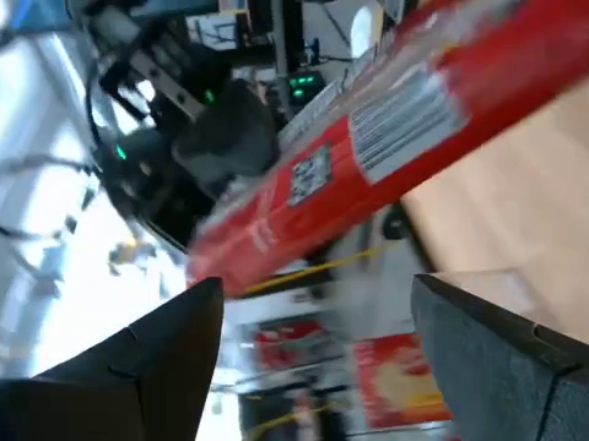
Please compute the straight-line distance between pixel (37, 178) and pixel (545, 357). Measure in inches. Number only.

165.8

What's the camera's distance to pixel (37, 178)? Measure in inches. Number only.

138.7

Say whether pixel (436, 201) is located less than 10 in from the camera that shot this. Answer yes or no.

No.

What's the depth of pixel (333, 412) in this frame? Measure in inches. Number only.

117.6

